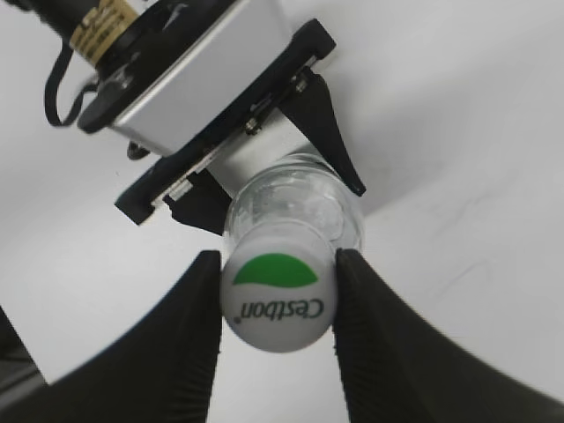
what's the real distance the surface at x=97, y=144 to the surface at x=49, y=278
Round it. Reply in plain English. -> Approximately 10 cm.
Please estimate how far the surface at x=112, y=364 lies from the surface at x=170, y=116. Round it. Reply in plain English. -> 9 cm
Which is nearest the camera out of the surface at x=112, y=364 and the surface at x=354, y=31? Reply in plain English. -> Should be the surface at x=112, y=364.
